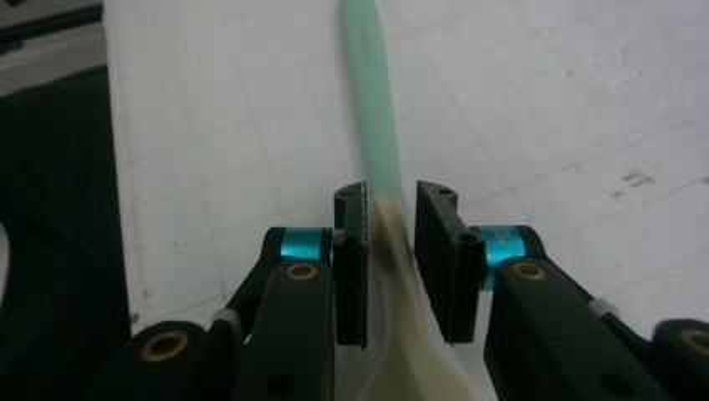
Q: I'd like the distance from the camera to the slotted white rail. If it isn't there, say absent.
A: absent
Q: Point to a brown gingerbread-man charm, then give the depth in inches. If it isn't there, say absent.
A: absent
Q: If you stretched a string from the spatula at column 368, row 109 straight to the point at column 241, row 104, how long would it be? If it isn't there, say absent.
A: ~1.9 inches.
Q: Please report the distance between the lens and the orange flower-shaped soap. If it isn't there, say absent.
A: absent
